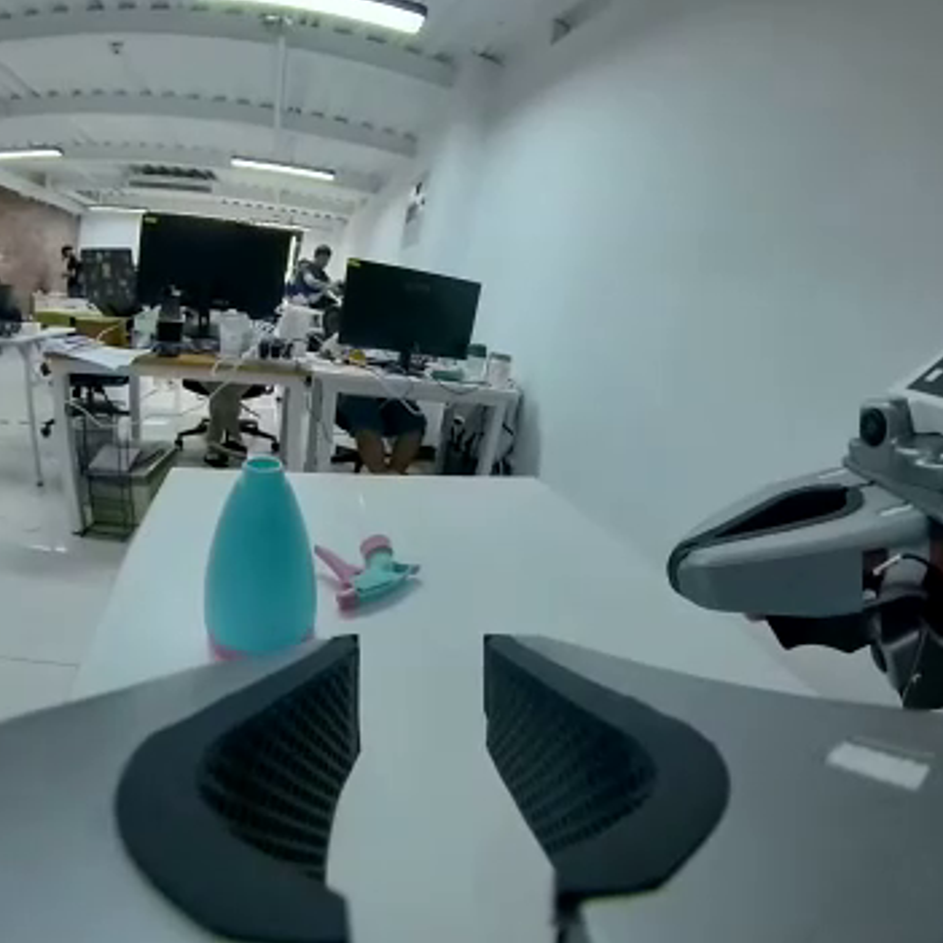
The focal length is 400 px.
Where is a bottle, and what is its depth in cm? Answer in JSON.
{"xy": [259, 581], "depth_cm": 23.3}
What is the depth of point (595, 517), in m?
1.44
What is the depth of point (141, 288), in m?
1.33
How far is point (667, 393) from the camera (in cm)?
117.4
